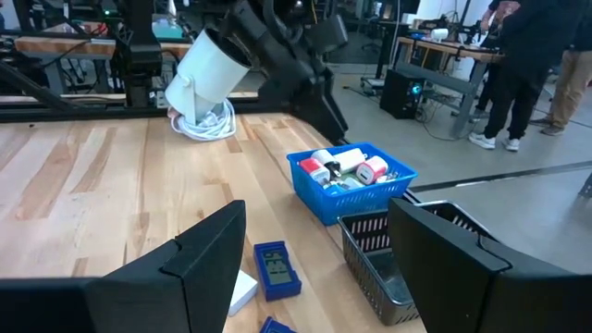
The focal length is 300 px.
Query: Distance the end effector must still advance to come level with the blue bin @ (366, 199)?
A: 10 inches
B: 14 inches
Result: A: 10 inches
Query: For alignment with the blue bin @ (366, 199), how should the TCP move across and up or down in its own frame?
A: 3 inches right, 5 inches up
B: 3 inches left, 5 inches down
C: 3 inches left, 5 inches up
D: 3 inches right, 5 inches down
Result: D: 3 inches right, 5 inches down
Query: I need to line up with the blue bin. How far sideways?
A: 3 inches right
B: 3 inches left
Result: A: 3 inches right
